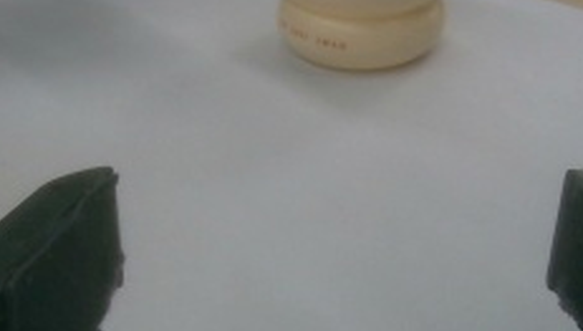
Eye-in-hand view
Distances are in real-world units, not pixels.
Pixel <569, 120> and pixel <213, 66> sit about 20.0 centimetres from each other.
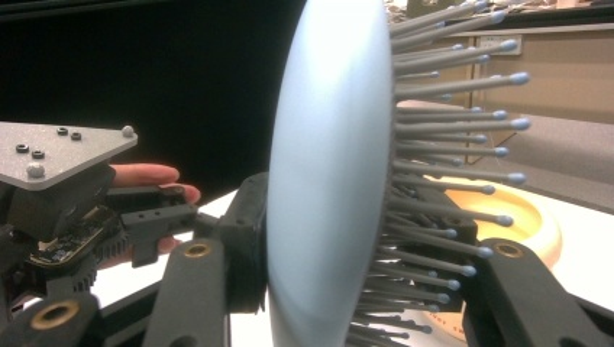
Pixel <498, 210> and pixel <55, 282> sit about 30.8 centimetres from each other.
